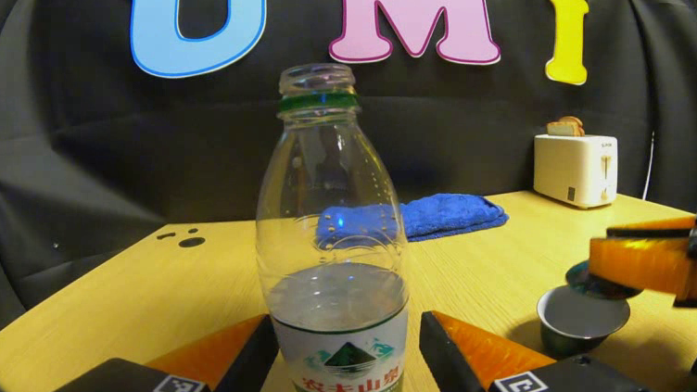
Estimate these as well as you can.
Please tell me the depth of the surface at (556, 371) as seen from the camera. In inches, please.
2.6
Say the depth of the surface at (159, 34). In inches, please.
15.1
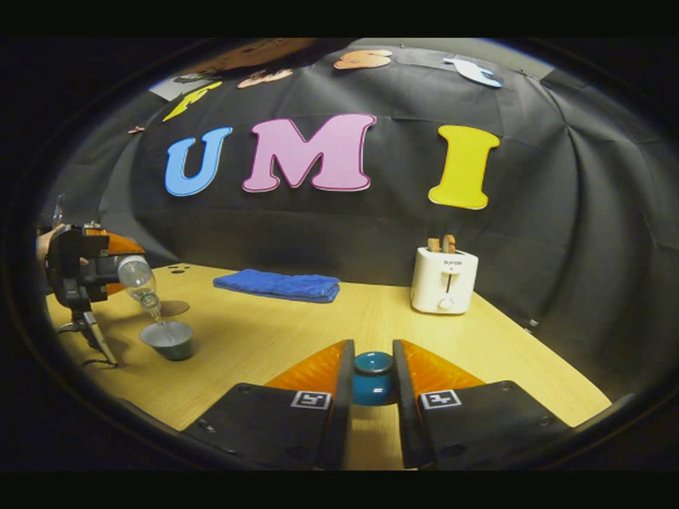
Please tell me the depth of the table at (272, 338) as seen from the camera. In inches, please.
12.8
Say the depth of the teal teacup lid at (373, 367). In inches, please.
4.4
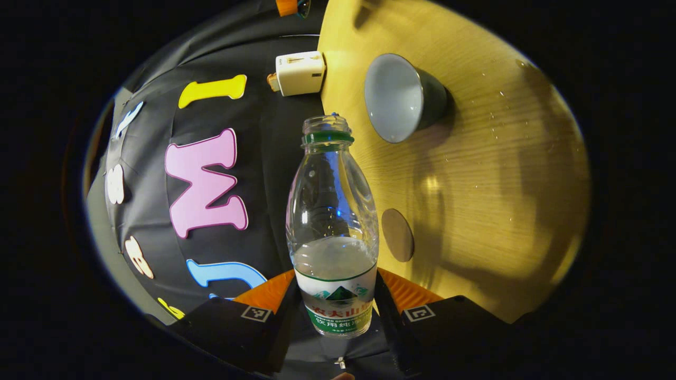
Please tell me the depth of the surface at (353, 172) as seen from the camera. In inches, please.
3.8
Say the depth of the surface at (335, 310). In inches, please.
3.6
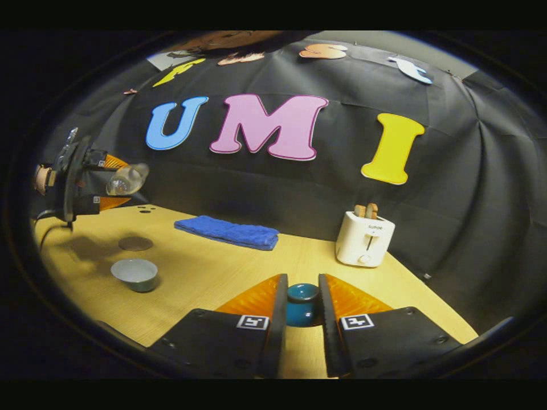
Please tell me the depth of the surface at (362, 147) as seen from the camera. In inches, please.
20.4
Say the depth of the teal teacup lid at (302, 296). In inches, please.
4.4
